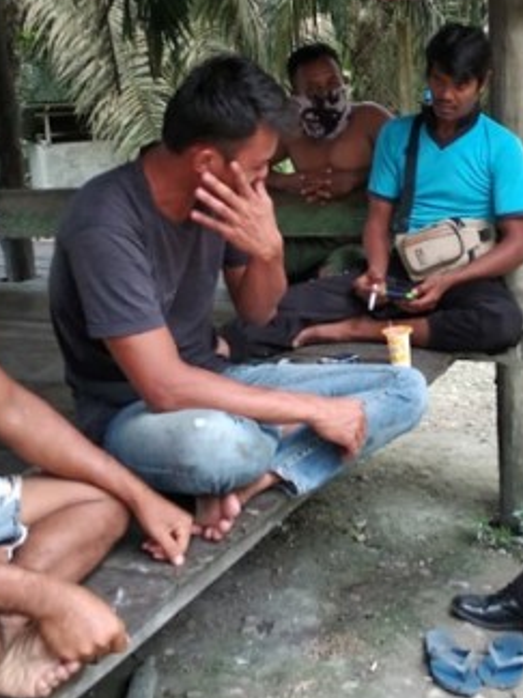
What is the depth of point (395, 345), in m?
3.180
